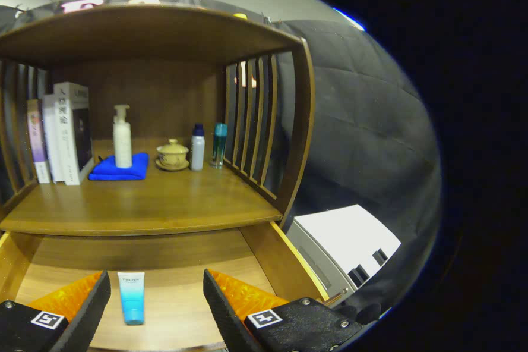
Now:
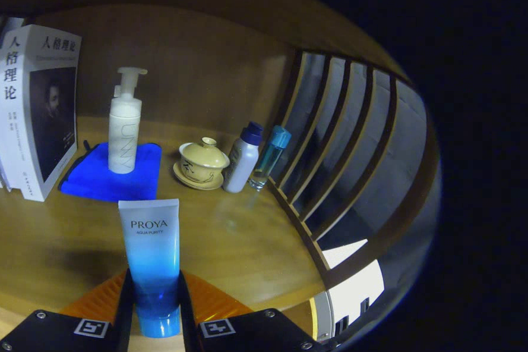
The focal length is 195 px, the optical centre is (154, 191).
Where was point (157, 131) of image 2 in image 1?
[144, 143]
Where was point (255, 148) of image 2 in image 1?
[202, 138]
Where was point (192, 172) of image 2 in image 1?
[166, 160]
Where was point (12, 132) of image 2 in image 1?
[64, 142]
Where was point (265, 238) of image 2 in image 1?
[220, 188]
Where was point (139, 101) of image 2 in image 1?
[129, 124]
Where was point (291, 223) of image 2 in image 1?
[243, 180]
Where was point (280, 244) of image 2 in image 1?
[233, 190]
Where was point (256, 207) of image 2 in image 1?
[217, 176]
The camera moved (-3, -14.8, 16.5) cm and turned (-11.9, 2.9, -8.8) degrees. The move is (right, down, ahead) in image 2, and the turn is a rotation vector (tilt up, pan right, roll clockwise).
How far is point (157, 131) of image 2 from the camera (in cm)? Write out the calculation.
Same point in image 1: (144, 143)
Lens distortion: too large to triangulate
Depth by eye ≈ 35.8 cm
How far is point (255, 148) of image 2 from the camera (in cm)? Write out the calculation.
Same point in image 1: (202, 138)
Lens distortion: too large to triangulate
Depth by eye ≈ 26.0 cm
